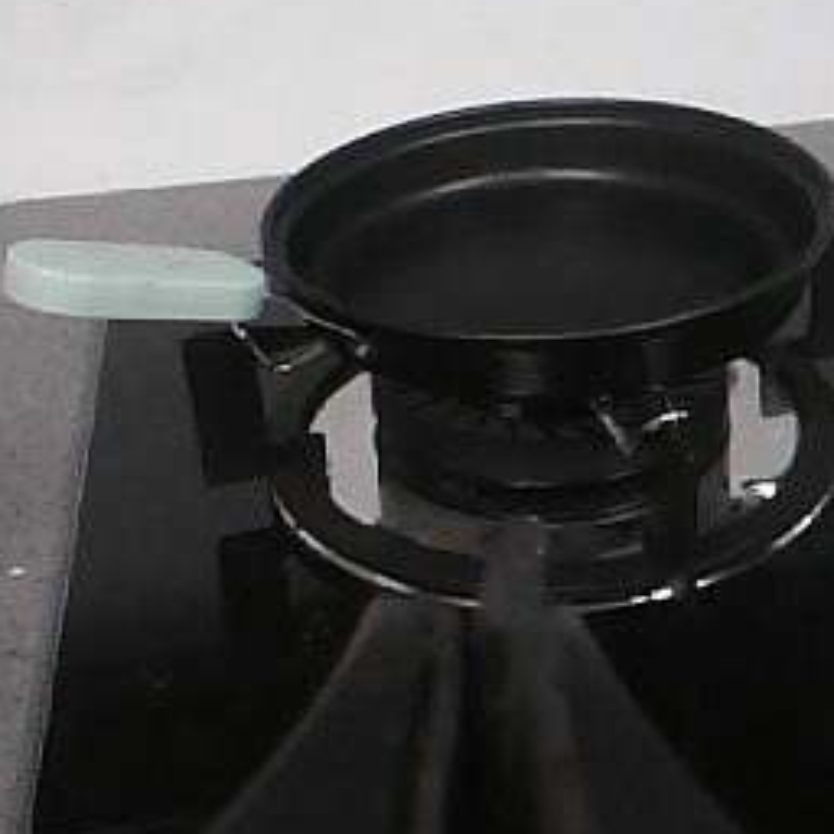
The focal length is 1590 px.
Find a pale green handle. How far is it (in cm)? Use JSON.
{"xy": [89, 278], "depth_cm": 36.9}
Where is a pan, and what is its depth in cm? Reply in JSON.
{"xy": [568, 252], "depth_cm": 50.6}
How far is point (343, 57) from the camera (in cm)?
71.9
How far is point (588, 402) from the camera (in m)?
0.414
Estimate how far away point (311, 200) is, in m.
0.493
